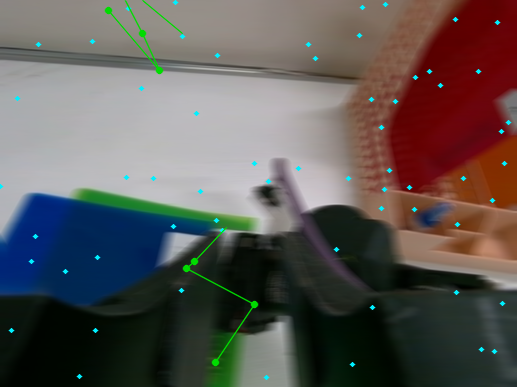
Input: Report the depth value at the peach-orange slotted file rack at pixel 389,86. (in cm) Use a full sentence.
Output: The peach-orange slotted file rack at pixel 389,86 is at a depth of 51.2 centimeters.
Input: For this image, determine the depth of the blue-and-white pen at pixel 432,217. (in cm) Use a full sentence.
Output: The distance from the camera to the blue-and-white pen at pixel 432,217 comes out to 41.8 centimeters.
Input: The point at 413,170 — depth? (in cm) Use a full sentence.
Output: Measured from the camera, the point at 413,170 is 47.2 centimeters away.
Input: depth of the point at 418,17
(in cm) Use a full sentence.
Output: Measured from the camera, the point at 418,17 is 45.8 centimeters away.
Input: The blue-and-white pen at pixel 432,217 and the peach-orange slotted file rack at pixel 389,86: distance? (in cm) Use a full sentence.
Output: The real-world distance between the blue-and-white pen at pixel 432,217 and the peach-orange slotted file rack at pixel 389,86 is approximately 21.9 centimeters.
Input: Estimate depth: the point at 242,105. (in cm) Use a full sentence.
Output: The point at 242,105 appears at a camera distance of 59.9 centimeters.
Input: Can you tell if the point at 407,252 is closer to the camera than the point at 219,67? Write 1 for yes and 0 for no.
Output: 1
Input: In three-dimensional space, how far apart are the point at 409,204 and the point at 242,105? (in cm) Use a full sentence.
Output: The point at 242,105 lies at a distance from the point at 409,204 of about 32.6 centimeters.
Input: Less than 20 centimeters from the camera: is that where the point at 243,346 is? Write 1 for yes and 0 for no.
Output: 0
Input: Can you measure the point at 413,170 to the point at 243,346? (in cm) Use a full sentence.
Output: A straight line from the point at 413,170 to the point at 243,346 would be 33.2 centimeters long.
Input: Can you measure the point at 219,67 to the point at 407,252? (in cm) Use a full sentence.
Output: The real-world distance between the point at 219,67 and the point at 407,252 is approximately 46.8 centimeters.
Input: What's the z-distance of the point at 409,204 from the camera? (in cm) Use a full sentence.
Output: The estimated depth of the point at 409,204 from the camera is 46.7 centimeters.
